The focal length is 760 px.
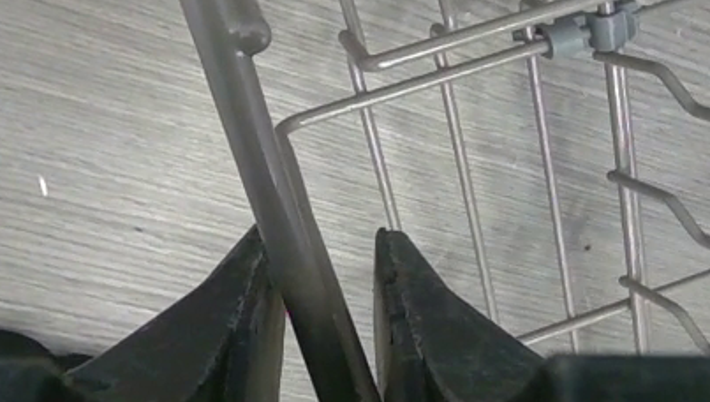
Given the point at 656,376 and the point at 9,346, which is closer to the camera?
the point at 656,376

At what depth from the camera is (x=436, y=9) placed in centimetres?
25.9

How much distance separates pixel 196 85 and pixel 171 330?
0.175 meters

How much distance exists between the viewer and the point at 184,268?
0.925 feet

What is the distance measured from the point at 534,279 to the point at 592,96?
0.262ft

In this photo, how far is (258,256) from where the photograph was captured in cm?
11.9

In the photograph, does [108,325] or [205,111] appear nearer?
[205,111]

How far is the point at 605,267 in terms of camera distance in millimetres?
323

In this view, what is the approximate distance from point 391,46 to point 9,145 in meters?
0.133

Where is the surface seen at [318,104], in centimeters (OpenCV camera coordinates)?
(-1.3, -3.4, 26.5)

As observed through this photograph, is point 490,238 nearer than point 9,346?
No

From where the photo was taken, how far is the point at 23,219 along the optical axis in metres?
0.261

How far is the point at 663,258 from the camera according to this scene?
327 mm

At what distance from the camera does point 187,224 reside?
275 mm

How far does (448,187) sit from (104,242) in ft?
0.419

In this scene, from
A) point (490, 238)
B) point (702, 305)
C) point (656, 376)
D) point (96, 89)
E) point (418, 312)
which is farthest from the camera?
point (702, 305)

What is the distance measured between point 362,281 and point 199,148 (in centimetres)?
8.4

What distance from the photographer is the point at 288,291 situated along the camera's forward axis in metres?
0.113

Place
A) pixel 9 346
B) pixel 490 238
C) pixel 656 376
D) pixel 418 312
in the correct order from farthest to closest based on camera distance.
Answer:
pixel 490 238, pixel 9 346, pixel 418 312, pixel 656 376

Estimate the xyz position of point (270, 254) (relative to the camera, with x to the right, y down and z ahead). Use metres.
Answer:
(-0.013, 0.008, 0.113)

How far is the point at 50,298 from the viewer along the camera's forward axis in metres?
0.276

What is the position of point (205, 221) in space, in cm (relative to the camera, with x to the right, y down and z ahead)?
(-5.4, 0.7, 27.5)

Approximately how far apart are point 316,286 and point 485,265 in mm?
203
